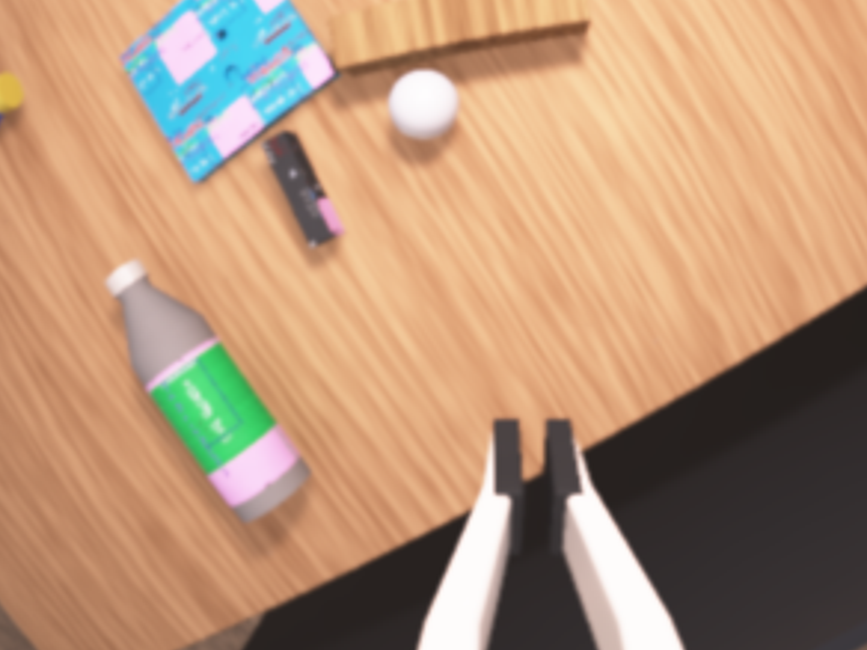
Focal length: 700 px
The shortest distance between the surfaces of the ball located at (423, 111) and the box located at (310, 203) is 6.6 cm.
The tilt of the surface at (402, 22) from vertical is 90 deg.
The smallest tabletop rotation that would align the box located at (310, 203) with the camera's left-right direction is 64 deg.
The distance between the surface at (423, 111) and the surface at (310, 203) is 9.5 cm.
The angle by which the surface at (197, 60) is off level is 0 deg.
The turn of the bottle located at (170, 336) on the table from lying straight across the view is 56 deg.
